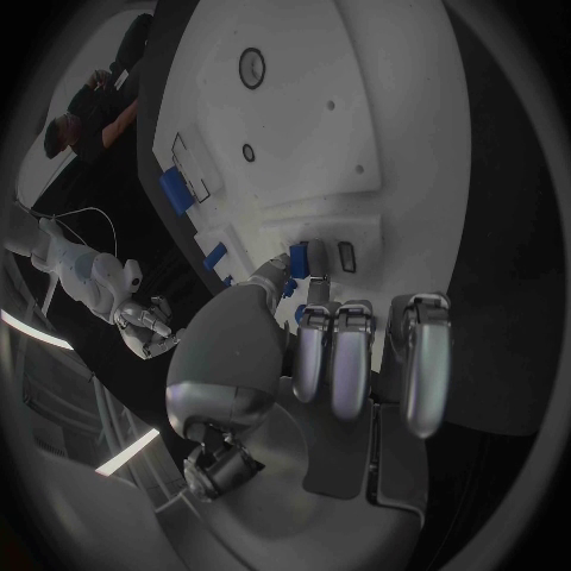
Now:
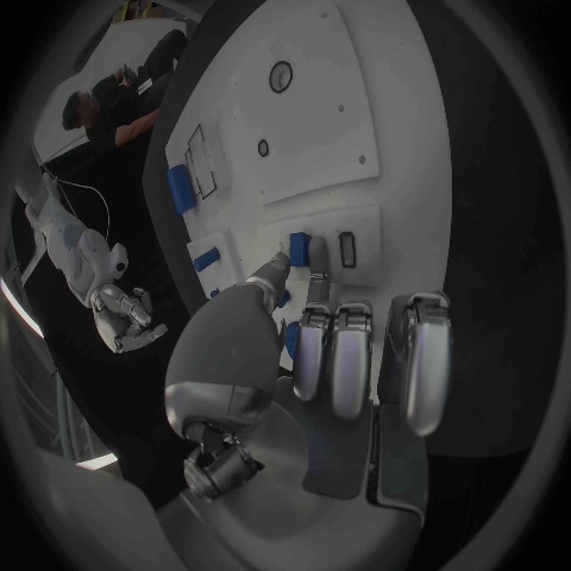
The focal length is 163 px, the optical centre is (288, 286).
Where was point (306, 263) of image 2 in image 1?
[306, 269]
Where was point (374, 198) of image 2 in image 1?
[374, 206]
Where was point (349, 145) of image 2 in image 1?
[343, 152]
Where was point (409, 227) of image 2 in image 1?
[413, 239]
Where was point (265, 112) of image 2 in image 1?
[243, 112]
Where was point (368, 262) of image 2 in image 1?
[368, 270]
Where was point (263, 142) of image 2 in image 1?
[247, 146]
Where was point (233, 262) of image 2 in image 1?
[240, 254]
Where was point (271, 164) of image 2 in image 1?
[260, 168]
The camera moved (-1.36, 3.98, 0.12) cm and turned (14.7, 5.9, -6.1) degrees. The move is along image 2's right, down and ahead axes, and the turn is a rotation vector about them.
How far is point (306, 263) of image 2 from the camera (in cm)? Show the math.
In image 1: (306, 269)
Lens distortion: small
Without the rotation = (306, 269) rotated by (-14.7, -5.9, 6.1) degrees = (289, 312)
Parallax in y = 312 − 263 = 49 px
Pixels from centre = 312 − 286 = 26 px
Depth = (focal length × move down − pixels from centre × move ahead) ÷ parallax = (163 × 3.98 − 26 × 0.12) ÷ 49 = (648.74 − 3.12) ÷ 49 = 645.62 ÷ 49 = 13.2 cm
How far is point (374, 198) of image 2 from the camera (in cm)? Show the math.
In image 1: (374, 206)
Lens distortion: too large to triangulate
Depth by eye ≈ 9.9 cm
